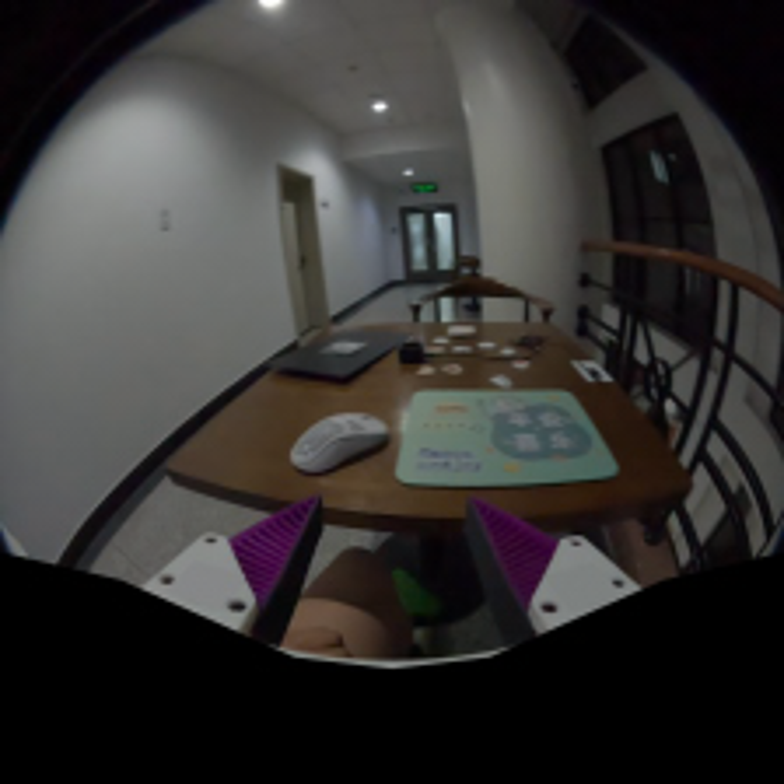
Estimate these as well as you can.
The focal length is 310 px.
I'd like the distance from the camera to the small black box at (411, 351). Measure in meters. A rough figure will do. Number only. 0.60
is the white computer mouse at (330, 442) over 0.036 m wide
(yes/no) yes
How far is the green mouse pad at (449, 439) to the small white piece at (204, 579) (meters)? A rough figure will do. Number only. 0.32
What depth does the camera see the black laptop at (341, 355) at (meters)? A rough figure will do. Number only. 0.65
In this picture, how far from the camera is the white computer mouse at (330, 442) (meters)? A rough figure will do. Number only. 0.32
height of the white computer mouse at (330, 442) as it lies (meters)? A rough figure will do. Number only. 0.04
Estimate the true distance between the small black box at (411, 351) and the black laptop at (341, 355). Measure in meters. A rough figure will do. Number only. 0.16
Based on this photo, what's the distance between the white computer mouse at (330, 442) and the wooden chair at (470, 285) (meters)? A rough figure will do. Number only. 1.32
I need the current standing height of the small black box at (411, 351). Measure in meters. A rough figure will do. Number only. 0.03
